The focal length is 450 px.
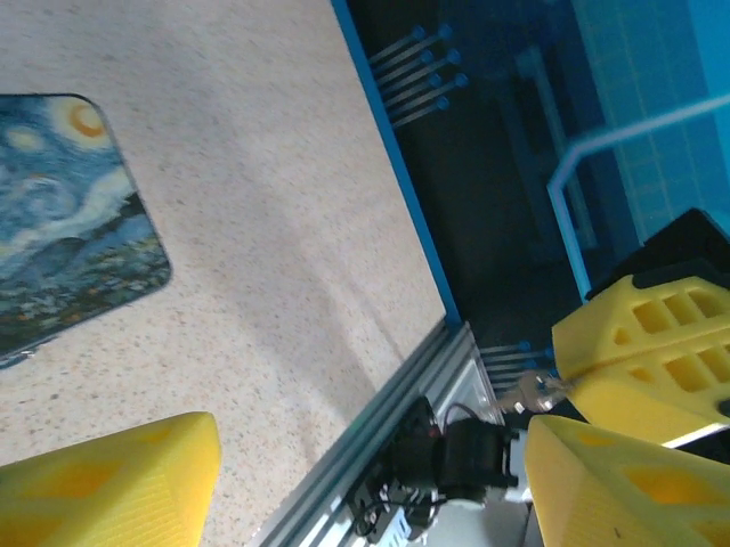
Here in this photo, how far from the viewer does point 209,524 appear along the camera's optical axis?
351mm

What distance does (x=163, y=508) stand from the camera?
71 mm

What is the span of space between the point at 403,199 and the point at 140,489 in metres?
0.671

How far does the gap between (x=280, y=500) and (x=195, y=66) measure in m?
0.427

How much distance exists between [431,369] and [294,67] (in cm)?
46.3

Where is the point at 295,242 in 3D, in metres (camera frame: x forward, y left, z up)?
(0.498, 0.077, 0.034)

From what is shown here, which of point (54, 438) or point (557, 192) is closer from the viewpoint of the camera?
point (54, 438)

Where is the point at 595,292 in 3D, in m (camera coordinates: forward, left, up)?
(0.217, -0.114, -0.010)

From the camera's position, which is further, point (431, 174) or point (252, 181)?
point (431, 174)

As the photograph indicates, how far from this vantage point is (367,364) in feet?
1.818

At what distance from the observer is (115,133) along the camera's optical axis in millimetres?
357

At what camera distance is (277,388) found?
17.11 inches

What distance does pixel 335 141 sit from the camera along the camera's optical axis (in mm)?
598

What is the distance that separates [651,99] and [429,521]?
1.995 feet

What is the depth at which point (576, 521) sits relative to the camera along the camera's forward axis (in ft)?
0.236

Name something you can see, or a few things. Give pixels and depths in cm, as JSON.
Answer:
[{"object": "mat", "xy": [57, 217], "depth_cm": 24.4}]

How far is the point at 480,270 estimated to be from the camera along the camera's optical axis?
75.9cm

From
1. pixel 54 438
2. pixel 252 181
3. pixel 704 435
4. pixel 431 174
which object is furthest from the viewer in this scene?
pixel 431 174
